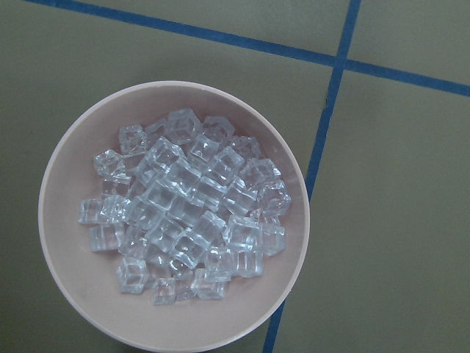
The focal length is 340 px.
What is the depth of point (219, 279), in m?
0.293
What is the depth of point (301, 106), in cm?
33.2
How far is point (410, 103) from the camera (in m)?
0.325
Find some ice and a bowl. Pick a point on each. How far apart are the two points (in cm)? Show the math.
Ice: at (133, 137), depth ≈ 29.6 cm
Bowl: at (194, 325), depth ≈ 28.1 cm
Gap across the image ≈ 16.6 cm
Depth gap = 29.6 − 28.1 = 1.5 cm
Distance = √(gap across the image² + depth gap²) = √(16.6² + 1.5²) = 16.7 cm
